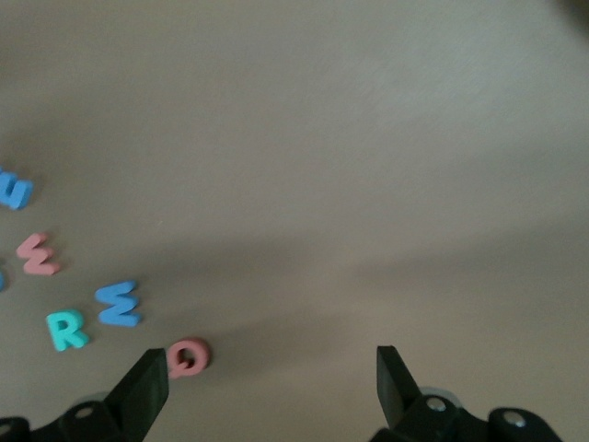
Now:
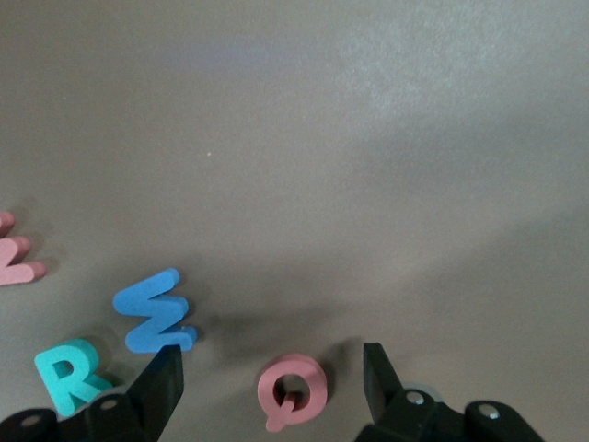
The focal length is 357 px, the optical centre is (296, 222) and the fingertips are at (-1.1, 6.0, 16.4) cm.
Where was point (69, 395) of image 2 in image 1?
[63, 340]
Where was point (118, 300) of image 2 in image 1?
[98, 293]
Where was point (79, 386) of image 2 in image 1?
[70, 336]
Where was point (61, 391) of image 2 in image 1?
[59, 337]
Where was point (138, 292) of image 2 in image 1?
[109, 291]
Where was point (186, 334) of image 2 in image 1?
[134, 317]
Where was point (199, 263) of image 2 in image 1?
[148, 278]
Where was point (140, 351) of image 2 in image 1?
[107, 322]
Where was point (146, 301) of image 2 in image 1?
[113, 296]
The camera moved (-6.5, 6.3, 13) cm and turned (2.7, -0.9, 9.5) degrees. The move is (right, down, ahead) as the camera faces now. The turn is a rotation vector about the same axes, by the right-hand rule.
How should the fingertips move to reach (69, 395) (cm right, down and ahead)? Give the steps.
In image 1: (63, 340)
Lens distortion: small, but there's too little parallax to triangulate reliably
Depth by eye ≈ 17.0 cm
Right of the camera ≈ -11.0 cm
Down from the camera ≈ 8.3 cm
From the fingertips = (right, down, depth) − fingertips = (-11.0, 8.3, 17.0) − (-1.1, 6.0, 16.4) = (-9.9, 2.3, 0.6) cm
Between the fingers? no
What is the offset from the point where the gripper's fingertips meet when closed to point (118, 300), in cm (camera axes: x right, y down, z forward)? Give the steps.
In image 1: (98, 293)
Lens distortion: small
Without the rotation = (98, 293) rotated by (-2.7, 0.9, -9.5) degrees = (119, 341)
Parallax in y = 341 − 300 = 41 px
Pixels from centre = 341 − 222 = 119 px
Depth = (focal length × move down − pixels from centre × move ahead) / parallax = (357 × 6.3 − 119 × 13) / 41 = (2249.1 − 1547) / 41 = 702.1 / 41 = 17.1 cm
Right of the camera = (x − centre x) × depth / focal length = (118 − 296) × 17.1 / 357 = -8.5 cm
Down from the camera = (y − centre y) × depth / focal length = (300 − 222) × 17.1 / 357 = 3.7 cm
From the fingertips = (right, down, depth) − fingertips = (-8.5, 3.7, 17.1) − (-1.1, 6.0, 16.4) = (-7.4, -2.3, 0.7) cm
Between the fingers? no
